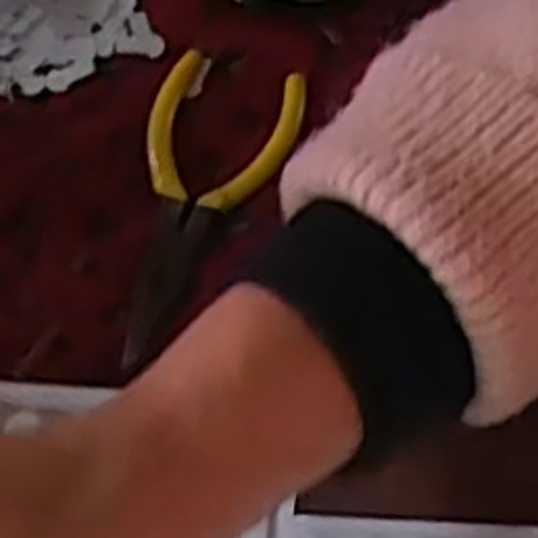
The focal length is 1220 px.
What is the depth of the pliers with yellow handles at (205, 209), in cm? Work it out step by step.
Edges: (291, 74), (142, 370)
Actual size ≈ 11.0 cm
Size in pixels = √((291 - 142)² + (370 - 74)²) = 331 px
Depth = focal length × actual size / size in pixels = 1220 × 11.0 / 331 = 40.5 cm
